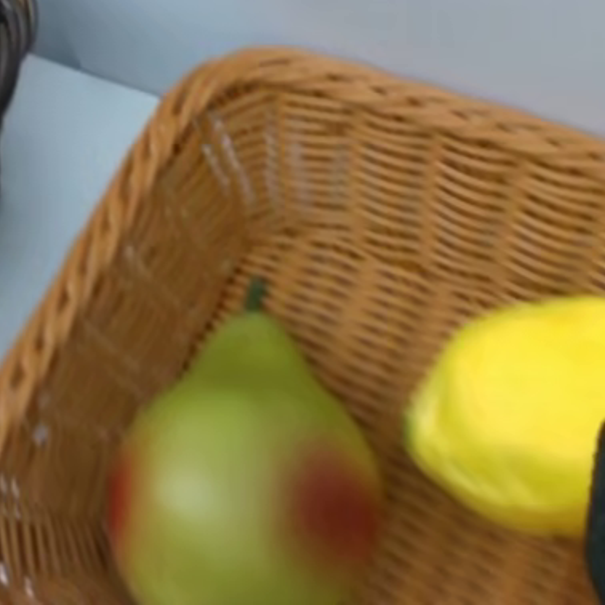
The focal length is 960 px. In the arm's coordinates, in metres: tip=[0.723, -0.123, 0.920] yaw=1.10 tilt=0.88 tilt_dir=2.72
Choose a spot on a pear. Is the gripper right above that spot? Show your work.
Pear: at (247, 463)
Going straight down, the gripper lands at: (232, 598)
Error right in the image ~ 0.004 m
Error up in the image ~ 0.028 m
Image right, in the arm's axes = (cos(yaw), sin(yaw)) = (cos(1.10), sin(1.10)) = (0.454, 0.891)
Image up, in the arm's axes = (-sin(yaw), cos(yaw)) = (-0.891, 0.454)
Move = error right * image right + error up * image up = 0.004 * (0.454, 0.891) + 0.028 * (-0.891, 0.454) = (-0.023, 0.016) m
New position = tip + move = (0.723, -0.123) + (-0.023, 0.016) = (0.700, -0.107) m
Length of the move = sqrt((-0.023)**2 + 0.016**2) = 0.028 m
Lined up (within 0.02 m)? 0.028 >= 0.02, so no
